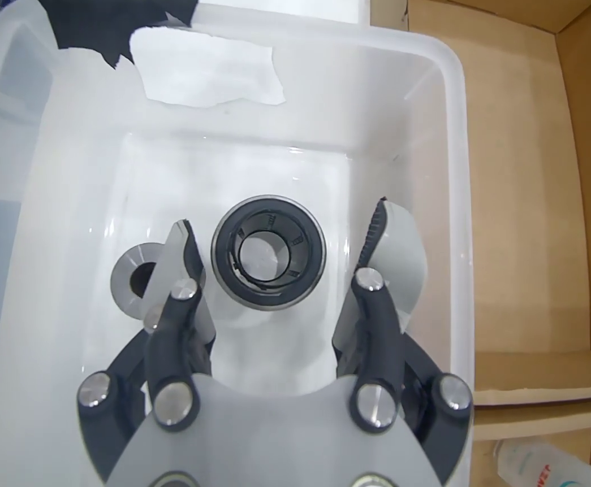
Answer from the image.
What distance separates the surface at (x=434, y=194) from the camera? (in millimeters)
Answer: 116
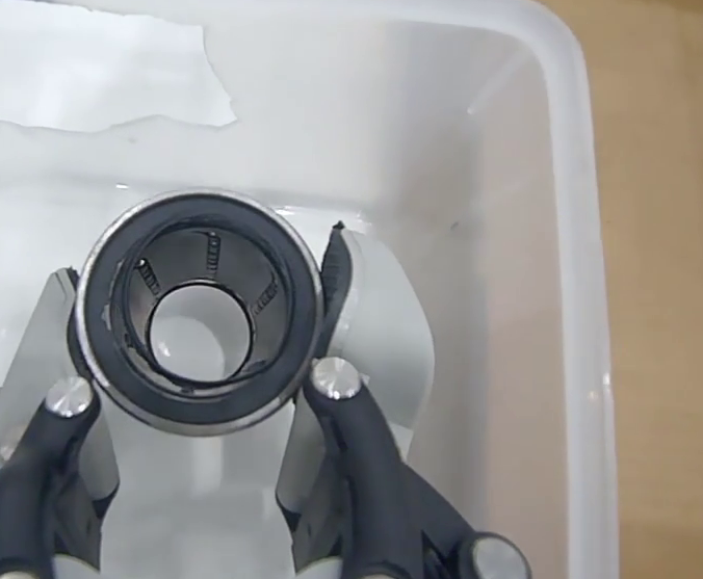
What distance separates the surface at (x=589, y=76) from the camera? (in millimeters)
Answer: 246
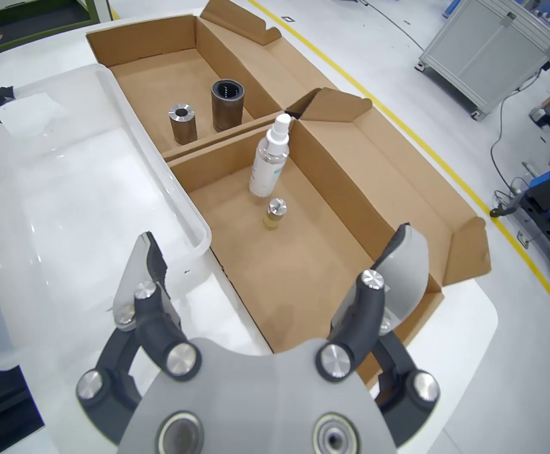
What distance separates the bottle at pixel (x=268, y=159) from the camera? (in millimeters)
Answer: 253
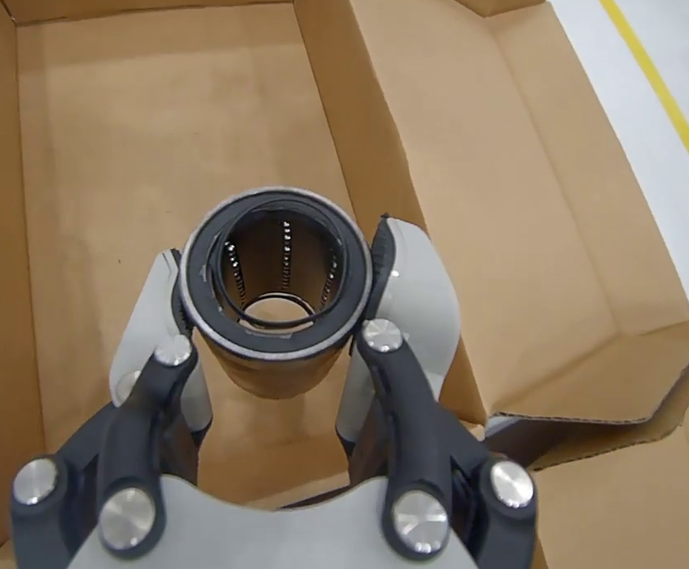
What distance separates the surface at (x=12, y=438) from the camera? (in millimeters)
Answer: 159
